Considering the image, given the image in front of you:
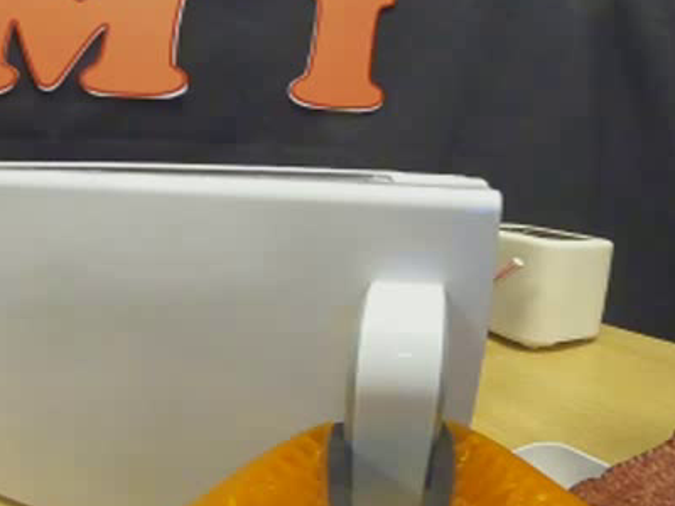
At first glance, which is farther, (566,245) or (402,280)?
(566,245)

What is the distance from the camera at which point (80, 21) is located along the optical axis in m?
0.675

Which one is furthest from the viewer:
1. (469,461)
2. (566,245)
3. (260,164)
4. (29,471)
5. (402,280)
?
(260,164)

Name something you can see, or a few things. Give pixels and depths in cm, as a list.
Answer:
- microwave door (135, 329): 15.9 cm

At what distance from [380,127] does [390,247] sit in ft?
2.636

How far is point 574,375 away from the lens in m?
0.516

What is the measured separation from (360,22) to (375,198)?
82.9 cm

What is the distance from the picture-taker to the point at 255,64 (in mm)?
800

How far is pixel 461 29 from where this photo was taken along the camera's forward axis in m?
0.929

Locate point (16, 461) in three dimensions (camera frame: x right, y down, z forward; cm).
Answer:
(-13.9, 10.4, 18.7)

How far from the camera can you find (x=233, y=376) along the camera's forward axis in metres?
0.159

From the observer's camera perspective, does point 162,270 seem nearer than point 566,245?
Yes

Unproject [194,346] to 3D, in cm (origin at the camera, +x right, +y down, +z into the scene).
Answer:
(-4.3, 3.2, 15.8)

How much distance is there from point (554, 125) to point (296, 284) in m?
1.065

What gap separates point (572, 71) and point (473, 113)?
315 millimetres

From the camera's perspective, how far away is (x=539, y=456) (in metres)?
0.307

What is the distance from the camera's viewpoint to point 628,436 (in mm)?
366

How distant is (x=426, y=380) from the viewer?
0.123 m
